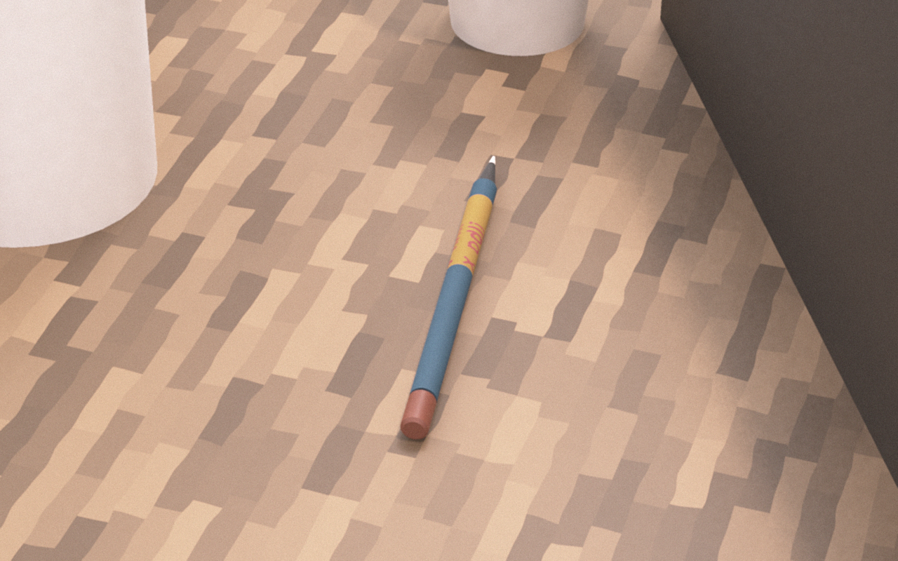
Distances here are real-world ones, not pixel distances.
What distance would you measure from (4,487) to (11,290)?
0.093m

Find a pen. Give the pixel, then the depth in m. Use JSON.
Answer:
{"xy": [450, 307], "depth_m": 0.712}

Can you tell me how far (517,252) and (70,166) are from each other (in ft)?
0.475

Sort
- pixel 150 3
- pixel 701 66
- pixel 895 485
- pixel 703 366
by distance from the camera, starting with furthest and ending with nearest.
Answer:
pixel 150 3 > pixel 701 66 > pixel 703 366 > pixel 895 485

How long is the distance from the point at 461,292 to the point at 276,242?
70mm

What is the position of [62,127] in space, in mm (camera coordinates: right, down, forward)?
(-121, -48, 728)

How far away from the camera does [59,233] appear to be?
749 millimetres

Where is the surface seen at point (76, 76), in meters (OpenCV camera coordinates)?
(-0.115, -0.063, 0.721)

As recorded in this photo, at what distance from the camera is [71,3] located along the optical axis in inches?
27.79

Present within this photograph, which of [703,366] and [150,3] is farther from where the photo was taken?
[150,3]

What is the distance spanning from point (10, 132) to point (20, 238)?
0.040 metres

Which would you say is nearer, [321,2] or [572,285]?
[572,285]

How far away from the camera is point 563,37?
85.0 centimetres

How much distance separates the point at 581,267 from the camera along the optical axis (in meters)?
0.743

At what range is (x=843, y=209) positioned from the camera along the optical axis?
68.2cm

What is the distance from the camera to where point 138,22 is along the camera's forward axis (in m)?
0.739

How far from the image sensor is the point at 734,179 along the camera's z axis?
785 millimetres

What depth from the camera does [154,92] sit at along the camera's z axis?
0.826m
